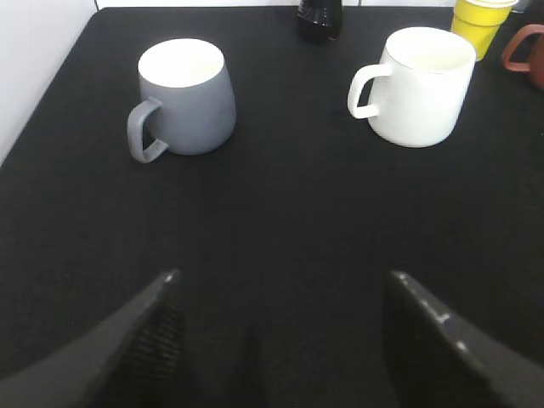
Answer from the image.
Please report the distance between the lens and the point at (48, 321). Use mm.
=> Around 301 mm.
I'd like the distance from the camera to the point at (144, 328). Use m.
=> The point at (144, 328) sits about 0.089 m away.
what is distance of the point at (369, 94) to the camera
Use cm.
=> Approximately 48.0 cm.
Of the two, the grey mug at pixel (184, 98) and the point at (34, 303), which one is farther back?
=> The more distant is the grey mug at pixel (184, 98).
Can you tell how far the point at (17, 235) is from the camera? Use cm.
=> Depth: 35.0 cm.
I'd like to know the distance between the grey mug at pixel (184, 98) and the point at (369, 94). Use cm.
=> 22.3 cm or so.
